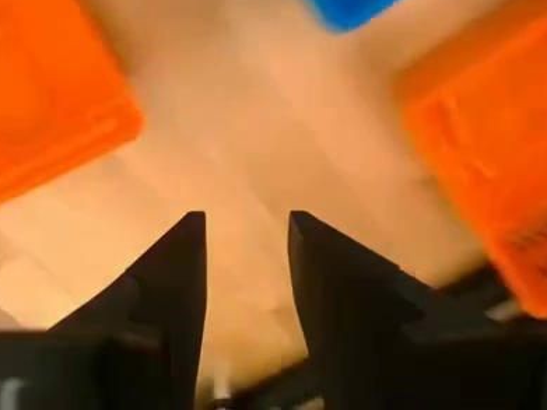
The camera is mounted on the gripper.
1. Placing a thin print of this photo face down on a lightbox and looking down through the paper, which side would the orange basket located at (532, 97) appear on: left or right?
left
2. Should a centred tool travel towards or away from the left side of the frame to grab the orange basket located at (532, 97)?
away from
